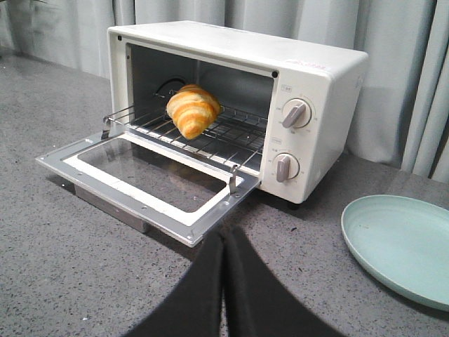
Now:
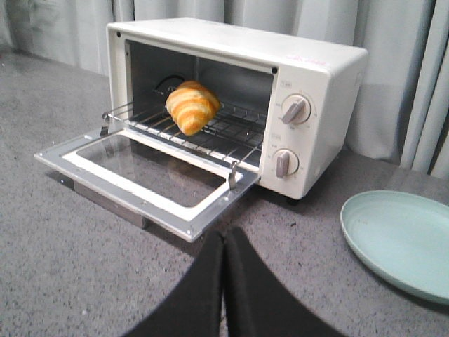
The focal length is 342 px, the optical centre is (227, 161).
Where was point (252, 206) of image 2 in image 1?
[252, 211]
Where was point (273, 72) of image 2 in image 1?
[273, 76]
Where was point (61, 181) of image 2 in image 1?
[62, 185]
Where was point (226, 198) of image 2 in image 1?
[227, 202]
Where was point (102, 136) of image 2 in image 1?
[102, 140]
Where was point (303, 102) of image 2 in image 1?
[303, 106]
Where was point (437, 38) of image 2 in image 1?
[438, 42]
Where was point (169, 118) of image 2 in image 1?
[170, 121]
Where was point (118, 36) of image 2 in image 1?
[119, 39]
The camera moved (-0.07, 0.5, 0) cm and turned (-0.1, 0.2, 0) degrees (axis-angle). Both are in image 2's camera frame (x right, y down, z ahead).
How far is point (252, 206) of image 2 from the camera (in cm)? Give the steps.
In image 1: (252, 211)
Lens distortion: small
Corrected for the turn = (252, 211) rotated by (0.1, -0.2, 0) degrees = (251, 210)
Shift in y = 210 - 206 = 4 px, too small to triangulate
Depth ≈ 49.2 cm
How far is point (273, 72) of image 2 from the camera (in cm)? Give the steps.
In image 1: (273, 76)
Lens distortion: small
Corrected for the turn = (273, 76) rotated by (0.1, -0.2, 0) degrees = (272, 75)
Shift in y = 75 - 72 = 3 px, too small to triangulate
Depth ≈ 42.1 cm
